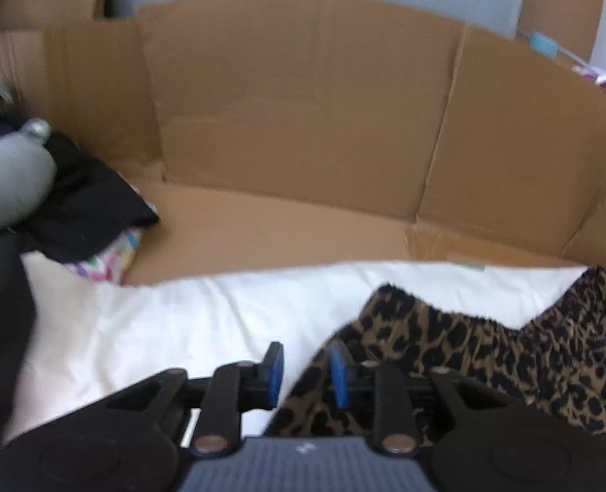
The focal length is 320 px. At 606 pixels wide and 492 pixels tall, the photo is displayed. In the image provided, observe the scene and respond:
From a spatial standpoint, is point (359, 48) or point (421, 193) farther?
point (421, 193)

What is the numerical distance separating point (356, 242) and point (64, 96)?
1.263 ft

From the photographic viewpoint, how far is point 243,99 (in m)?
0.282

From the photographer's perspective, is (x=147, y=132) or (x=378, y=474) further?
(x=147, y=132)

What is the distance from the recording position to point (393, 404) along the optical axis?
7.2cm

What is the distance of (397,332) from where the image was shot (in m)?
0.174

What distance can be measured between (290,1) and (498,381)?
329 mm

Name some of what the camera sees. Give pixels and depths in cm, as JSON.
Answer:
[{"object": "white sheet", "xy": [157, 324], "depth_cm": 20.3}, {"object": "leopard-print garment", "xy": [504, 359], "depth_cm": 17.4}, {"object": "opened cardboard box", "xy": [309, 121], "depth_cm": 28.7}]

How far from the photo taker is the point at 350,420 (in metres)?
0.134

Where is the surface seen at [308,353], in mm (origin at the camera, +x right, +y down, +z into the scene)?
(4, 69, 200)

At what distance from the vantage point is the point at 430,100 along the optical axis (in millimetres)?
251

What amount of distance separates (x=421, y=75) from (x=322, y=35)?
0.092 meters

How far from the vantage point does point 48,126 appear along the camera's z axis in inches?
9.92

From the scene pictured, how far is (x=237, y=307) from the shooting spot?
8.71 inches

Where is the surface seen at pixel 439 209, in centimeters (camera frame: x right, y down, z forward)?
(14.5, -4.0, 31.8)

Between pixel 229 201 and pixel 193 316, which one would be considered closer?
pixel 193 316

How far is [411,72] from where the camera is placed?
0.240 metres

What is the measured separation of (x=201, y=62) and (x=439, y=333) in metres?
0.301
